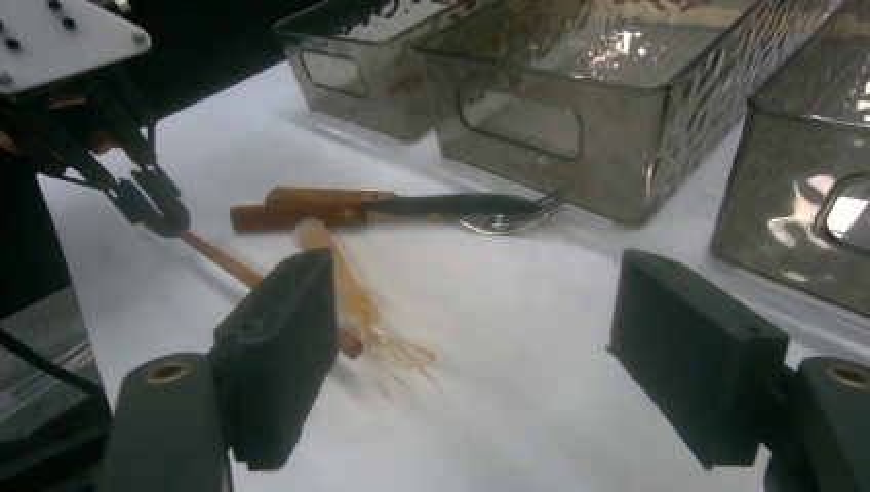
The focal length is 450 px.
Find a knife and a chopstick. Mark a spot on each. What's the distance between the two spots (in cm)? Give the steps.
Knife: pixel (273, 216), depth ≈ 28.7 cm
Chopstick: pixel (245, 275), depth ≈ 26.1 cm
Gap across the image ≈ 3.7 cm
Depth gap = 28.7 - 26.1 = 2.6 cm
Distance = √(gap across the image² + depth gap²) = √(3.7² + 2.6²) = 4.5 cm
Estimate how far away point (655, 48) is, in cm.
36.5
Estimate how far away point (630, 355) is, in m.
0.096
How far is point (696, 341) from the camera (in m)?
0.075
